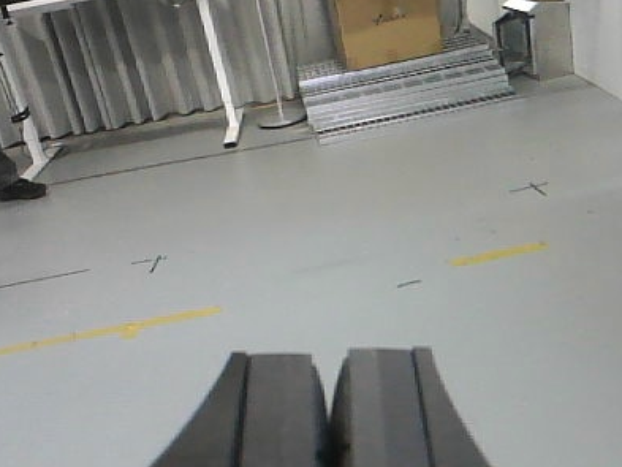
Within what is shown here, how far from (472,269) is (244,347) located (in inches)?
26.11

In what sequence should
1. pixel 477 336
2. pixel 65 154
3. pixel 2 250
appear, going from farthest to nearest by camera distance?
pixel 65 154, pixel 2 250, pixel 477 336

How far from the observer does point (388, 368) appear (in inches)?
4.49

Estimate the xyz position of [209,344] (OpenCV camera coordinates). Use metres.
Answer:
(-0.265, 0.290, 2.066)

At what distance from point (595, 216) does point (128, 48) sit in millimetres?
2901

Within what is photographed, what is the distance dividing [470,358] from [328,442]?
1.732 meters

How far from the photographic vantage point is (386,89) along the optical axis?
3.752 meters

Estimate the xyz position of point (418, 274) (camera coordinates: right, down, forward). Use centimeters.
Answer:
(30.4, 11.7, 220.5)

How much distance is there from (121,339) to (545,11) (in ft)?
8.687

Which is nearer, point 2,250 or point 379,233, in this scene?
point 379,233

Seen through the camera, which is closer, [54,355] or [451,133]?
[54,355]

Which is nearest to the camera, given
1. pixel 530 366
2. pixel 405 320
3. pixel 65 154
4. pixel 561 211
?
pixel 530 366

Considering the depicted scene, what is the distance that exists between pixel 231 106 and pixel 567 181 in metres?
1.966

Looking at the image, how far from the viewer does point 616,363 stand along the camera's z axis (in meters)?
1.664

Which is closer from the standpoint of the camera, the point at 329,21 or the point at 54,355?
the point at 54,355

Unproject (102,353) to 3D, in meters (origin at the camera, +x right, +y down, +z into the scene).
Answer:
(-0.564, 0.325, 2.147)

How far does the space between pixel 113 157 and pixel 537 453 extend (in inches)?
120.68

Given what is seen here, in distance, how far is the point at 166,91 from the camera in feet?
14.548

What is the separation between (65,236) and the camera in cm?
306.1

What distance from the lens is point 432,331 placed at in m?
1.912

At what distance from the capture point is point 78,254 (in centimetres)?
286.7

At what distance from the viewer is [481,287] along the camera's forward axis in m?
2.068

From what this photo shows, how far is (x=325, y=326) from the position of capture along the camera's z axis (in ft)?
6.684
